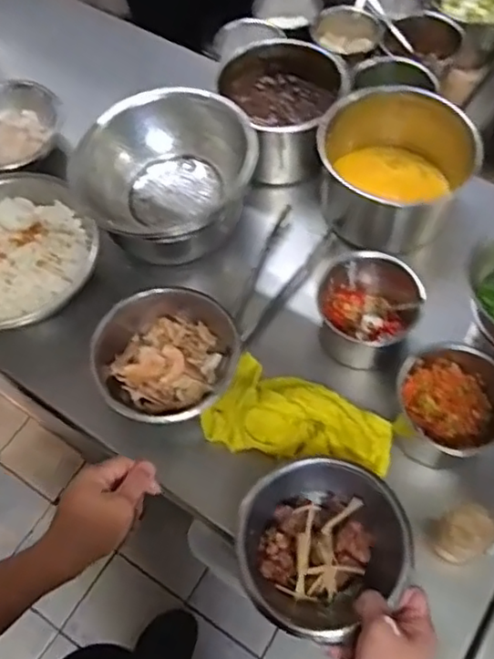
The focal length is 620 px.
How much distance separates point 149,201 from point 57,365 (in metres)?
0.252

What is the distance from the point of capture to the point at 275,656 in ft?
4.310

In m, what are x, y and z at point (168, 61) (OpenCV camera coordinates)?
(-0.144, -0.489, 1.116)

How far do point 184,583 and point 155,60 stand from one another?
110.7 cm

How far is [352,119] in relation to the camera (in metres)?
0.790

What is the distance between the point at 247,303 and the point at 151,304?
0.412 ft

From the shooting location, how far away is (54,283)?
756mm

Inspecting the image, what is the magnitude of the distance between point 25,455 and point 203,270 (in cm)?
96.7

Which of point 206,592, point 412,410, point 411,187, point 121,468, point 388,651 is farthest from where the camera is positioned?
point 206,592

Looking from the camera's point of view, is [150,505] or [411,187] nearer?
[411,187]

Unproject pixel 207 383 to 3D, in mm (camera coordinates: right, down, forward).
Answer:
(-46, 63, 718)

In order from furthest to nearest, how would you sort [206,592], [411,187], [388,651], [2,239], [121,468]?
[206,592]
[411,187]
[2,239]
[121,468]
[388,651]

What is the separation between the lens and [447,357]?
2.253ft

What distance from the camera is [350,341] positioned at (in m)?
0.741

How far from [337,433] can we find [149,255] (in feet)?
1.063

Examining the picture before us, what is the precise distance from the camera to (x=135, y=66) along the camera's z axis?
1.118m

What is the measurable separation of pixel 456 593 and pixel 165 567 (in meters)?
0.953

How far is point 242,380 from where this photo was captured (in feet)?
2.383

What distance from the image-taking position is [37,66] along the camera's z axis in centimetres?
112.1

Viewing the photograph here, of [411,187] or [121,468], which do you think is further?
[411,187]

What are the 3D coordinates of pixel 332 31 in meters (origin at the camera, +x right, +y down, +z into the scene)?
(0.148, -0.517, 1.065)

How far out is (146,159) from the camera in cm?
84.8

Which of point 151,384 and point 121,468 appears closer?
point 121,468
